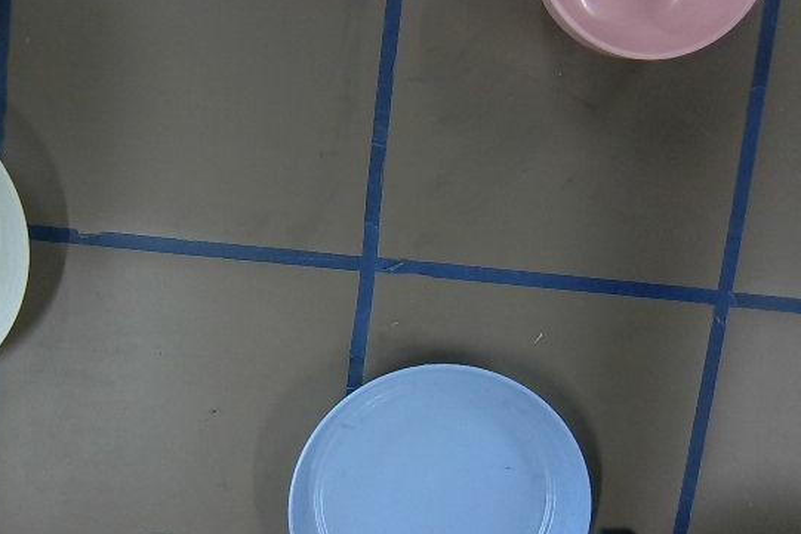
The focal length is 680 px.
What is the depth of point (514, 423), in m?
0.465
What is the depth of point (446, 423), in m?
0.467
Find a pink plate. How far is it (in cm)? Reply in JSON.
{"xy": [631, 0], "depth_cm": 42.8}
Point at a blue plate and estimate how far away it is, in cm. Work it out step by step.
Position in the image: (440, 499)
Opposite edges: (289, 508), (591, 508)
Size in the image = 591 - 289 = 302 px
Real size ≈ 20.1 cm
Distance from the camera = focal length × real size / size in the image = 680 × 20.1 / 302 = 45.3 cm
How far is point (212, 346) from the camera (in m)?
0.462
